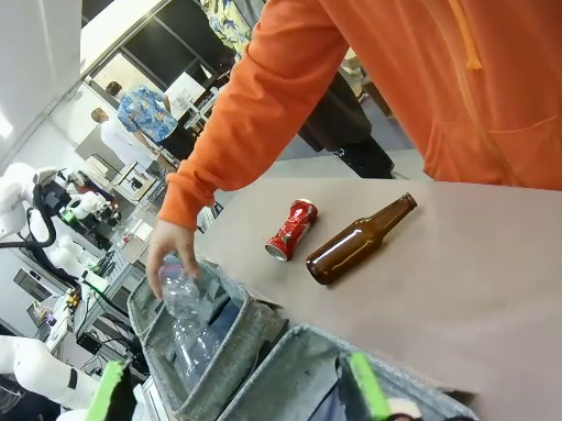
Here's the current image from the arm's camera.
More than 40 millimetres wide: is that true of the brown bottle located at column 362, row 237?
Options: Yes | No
Yes

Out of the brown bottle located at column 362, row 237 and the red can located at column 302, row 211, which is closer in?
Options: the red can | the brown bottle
the brown bottle

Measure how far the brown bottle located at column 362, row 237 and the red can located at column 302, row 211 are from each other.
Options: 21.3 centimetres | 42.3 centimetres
21.3 centimetres

